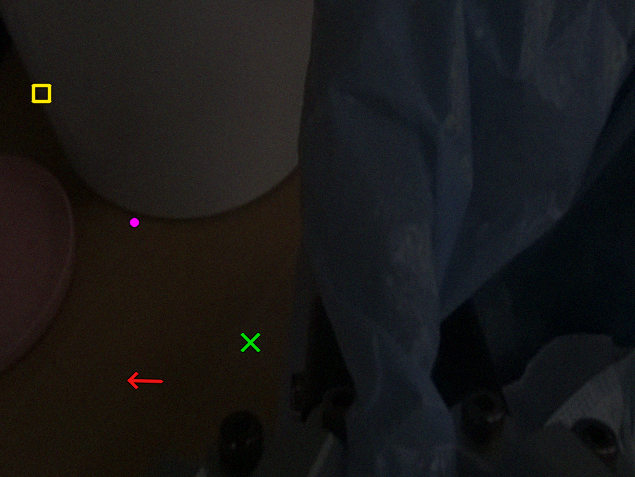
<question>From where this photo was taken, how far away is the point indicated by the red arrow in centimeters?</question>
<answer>50.0 cm</answer>
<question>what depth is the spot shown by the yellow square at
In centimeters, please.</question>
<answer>53.1 cm</answer>
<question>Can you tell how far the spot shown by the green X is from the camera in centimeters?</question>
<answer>52.3 cm</answer>
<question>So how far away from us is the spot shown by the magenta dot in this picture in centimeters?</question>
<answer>58.2 cm</answer>
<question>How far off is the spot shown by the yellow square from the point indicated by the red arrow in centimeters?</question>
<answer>23.5 cm</answer>
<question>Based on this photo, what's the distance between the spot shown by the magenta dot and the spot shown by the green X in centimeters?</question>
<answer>17.6 cm</answer>
